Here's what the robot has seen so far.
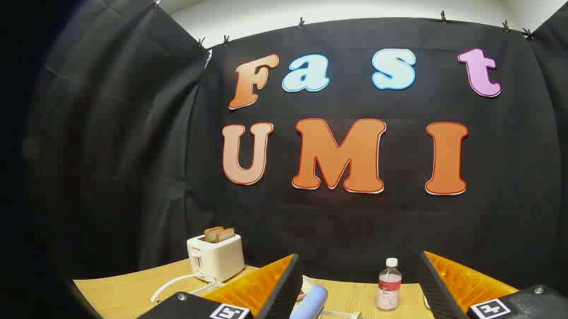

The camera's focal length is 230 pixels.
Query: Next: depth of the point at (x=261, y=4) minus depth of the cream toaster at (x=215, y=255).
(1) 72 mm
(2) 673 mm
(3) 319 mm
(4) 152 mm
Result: 2
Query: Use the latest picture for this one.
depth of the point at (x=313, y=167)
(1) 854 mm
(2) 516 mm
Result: 1
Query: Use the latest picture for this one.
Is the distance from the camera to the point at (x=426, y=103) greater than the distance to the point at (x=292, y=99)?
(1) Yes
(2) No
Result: 2
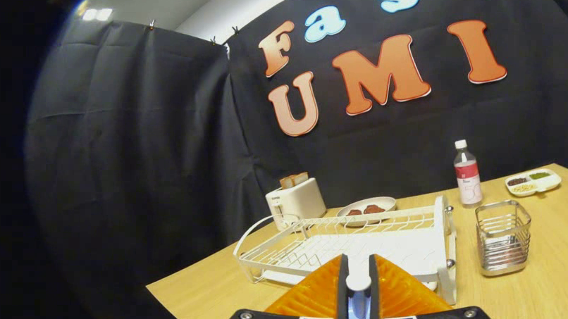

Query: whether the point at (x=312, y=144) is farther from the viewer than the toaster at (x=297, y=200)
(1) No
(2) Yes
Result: 2
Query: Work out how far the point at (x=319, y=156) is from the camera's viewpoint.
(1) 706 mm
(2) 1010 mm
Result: 2
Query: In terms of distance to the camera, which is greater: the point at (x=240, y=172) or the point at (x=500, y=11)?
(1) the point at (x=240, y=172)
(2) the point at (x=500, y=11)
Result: 1
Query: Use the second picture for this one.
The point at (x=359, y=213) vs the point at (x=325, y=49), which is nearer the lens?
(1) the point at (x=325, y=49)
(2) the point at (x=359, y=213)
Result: 2
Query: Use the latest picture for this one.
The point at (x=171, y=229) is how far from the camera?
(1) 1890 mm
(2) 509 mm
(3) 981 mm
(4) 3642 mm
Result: 3
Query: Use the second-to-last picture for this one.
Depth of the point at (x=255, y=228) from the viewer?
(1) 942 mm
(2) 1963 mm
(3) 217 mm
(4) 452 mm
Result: 1
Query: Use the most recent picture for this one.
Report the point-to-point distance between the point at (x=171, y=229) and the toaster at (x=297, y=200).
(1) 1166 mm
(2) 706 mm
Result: 2
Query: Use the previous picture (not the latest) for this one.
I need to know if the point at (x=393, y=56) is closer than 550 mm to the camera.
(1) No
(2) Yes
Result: 1
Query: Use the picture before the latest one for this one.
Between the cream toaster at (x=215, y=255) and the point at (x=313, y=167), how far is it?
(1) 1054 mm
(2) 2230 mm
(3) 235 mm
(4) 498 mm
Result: 4
